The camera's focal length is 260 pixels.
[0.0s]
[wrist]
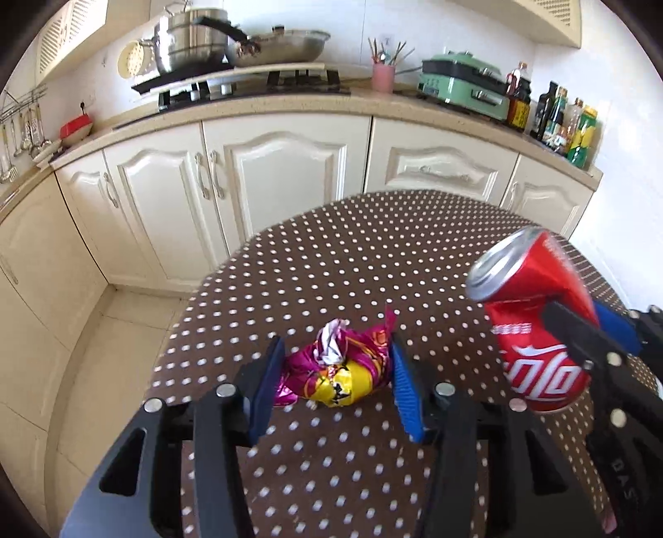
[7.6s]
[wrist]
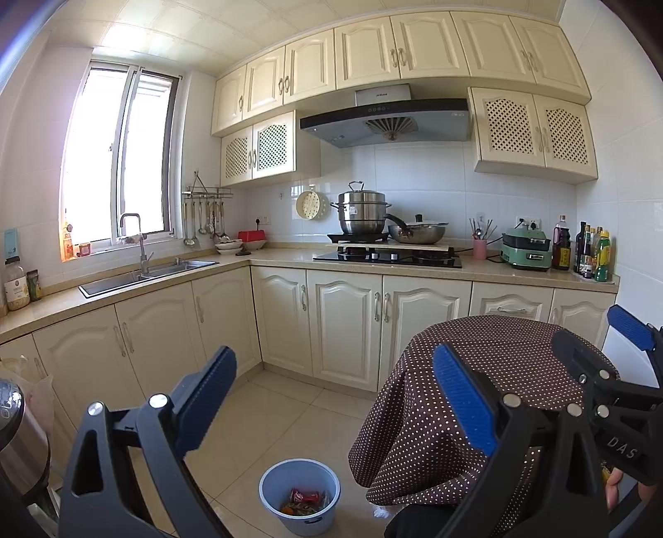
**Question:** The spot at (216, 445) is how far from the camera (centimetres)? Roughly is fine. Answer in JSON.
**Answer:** {"result_cm": 97}

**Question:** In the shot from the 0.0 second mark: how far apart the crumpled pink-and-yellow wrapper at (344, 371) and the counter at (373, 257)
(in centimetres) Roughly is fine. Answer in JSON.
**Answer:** {"result_cm": 13}

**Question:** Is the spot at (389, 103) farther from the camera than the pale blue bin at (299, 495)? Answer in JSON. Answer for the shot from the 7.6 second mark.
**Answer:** {"result": true}

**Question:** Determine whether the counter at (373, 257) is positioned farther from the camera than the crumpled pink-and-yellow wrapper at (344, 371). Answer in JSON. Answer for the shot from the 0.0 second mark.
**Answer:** {"result": true}

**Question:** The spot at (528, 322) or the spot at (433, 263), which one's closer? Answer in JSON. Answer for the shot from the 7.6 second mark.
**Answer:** {"result": "spot at (528, 322)"}

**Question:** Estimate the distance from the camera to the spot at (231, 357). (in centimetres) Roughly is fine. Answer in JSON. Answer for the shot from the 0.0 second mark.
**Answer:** {"result_cm": 14}

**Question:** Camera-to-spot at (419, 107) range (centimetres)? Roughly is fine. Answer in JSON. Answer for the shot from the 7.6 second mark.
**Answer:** {"result_cm": 97}

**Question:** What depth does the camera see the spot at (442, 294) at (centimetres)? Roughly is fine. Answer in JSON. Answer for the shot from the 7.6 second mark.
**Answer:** {"result_cm": 105}

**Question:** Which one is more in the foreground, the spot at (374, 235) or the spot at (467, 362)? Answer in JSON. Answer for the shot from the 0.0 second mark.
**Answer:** {"result": "spot at (467, 362)"}

